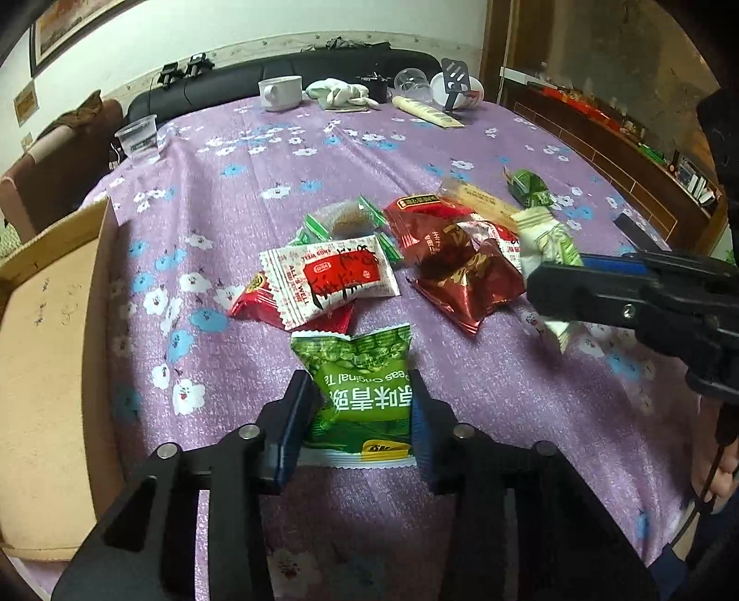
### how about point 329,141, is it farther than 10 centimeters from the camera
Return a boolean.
true

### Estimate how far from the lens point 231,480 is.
5.7 centimeters

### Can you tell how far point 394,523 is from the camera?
8.8 centimeters

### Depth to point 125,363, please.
12.8 centimeters

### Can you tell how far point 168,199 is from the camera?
23.9 centimeters

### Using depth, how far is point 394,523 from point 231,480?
7.1 centimeters

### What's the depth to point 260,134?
34.6 centimeters

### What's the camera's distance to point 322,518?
8.9 centimeters

